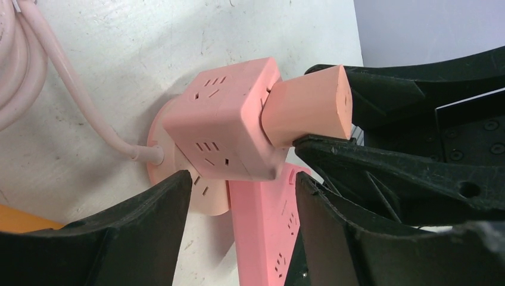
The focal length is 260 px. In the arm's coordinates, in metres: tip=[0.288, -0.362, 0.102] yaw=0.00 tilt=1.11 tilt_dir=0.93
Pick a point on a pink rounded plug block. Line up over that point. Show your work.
Pink rounded plug block: at (309, 102)
Where the gripper would land: (218, 171)
Gap right in the picture ≈ 0.007 m
Gap up in the picture ≈ 0.041 m
Picture right, in the arm's axes = (cos(yaw), sin(yaw)) = (cos(0.00), sin(0.00)) = (1.000, 0.000)
Picture up, in the arm's axes = (-sin(yaw), cos(yaw)) = (0.000, 1.000)
Move = gap right * picture right + gap up * picture up = 0.007 * (1.000, 0.000) + 0.041 * (0.000, 1.000) = (0.007, 0.041) m
Goal = tip + move = (0.288, -0.362) + (0.007, 0.041) = (0.295, -0.321) m
Length of the move = sqrt(0.007^2 + 0.041^2) = 0.042 m
Lined up already (within 0.02 m)? 0.042 >= 0.02, so no
